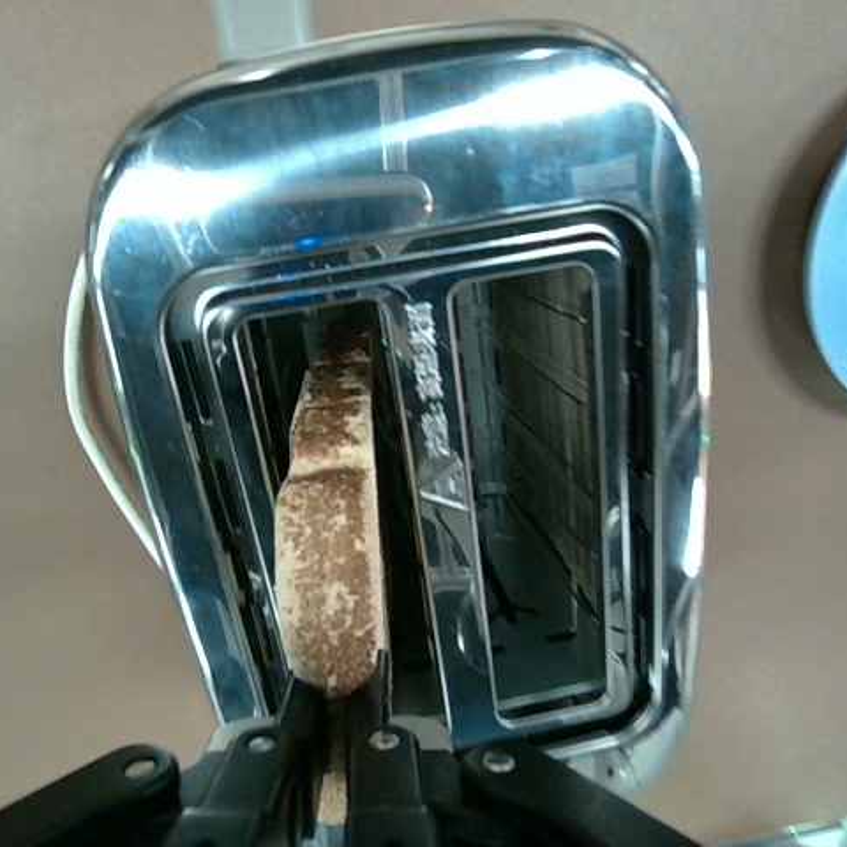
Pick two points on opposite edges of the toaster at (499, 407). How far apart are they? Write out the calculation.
True size ≈ 15.2 cm
Edges: (120, 407), (706, 407)
Size in the image = 706 - 120 = 586 px
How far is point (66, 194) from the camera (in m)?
0.310
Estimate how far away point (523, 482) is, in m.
0.275
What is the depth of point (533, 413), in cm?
24.3
